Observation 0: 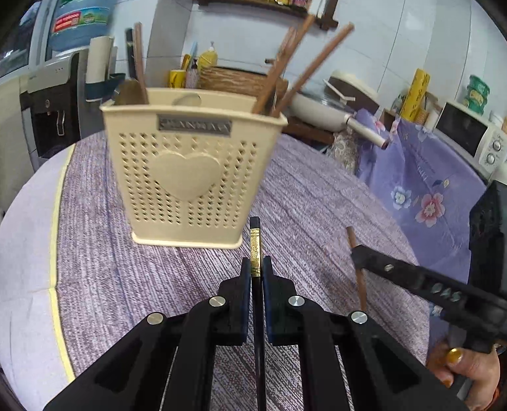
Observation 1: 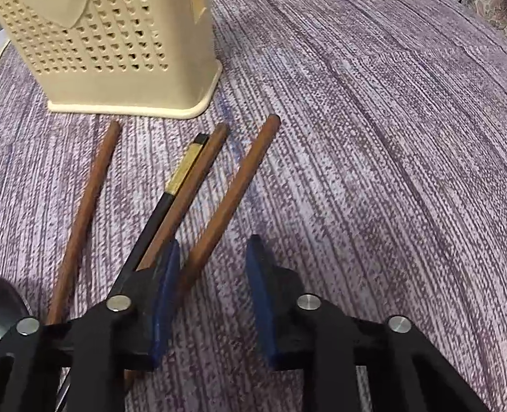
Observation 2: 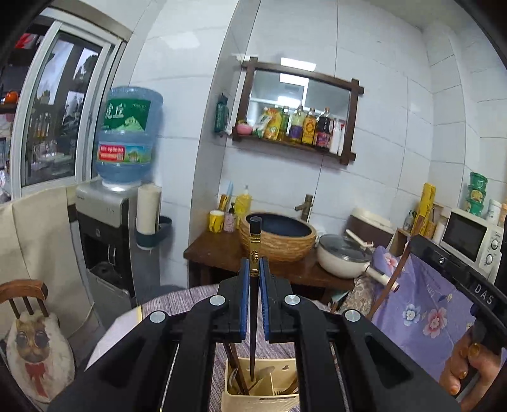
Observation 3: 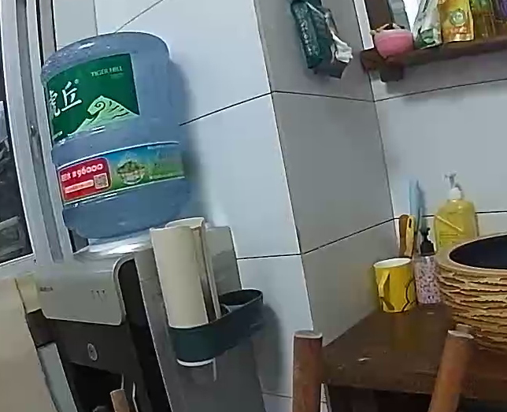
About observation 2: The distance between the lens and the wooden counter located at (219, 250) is 87.9 cm.
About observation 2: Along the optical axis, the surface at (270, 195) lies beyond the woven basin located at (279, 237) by 39.1 cm.
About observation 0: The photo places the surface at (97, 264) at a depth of 16.5 cm.
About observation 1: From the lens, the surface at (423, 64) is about 20.0 cm away.
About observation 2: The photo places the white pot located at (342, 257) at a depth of 74.2 cm.
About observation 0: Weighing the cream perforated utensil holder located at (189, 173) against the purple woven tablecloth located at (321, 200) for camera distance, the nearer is the cream perforated utensil holder.
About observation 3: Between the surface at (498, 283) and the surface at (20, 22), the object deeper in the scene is the surface at (20, 22).
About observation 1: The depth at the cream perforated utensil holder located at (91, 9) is 11.2 cm.
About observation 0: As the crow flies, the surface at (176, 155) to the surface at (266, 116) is 8.4 cm.
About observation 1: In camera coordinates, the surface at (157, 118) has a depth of 17.7 cm.
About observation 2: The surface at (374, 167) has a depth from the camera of 105.0 cm.
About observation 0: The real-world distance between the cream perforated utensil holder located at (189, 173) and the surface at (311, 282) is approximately 17.7 cm.
